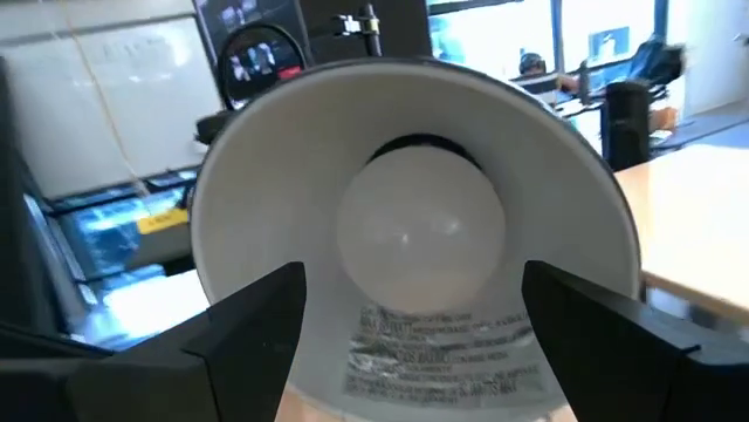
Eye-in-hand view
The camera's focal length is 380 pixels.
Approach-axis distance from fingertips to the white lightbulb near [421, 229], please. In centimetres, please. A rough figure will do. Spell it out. Five centimetres.
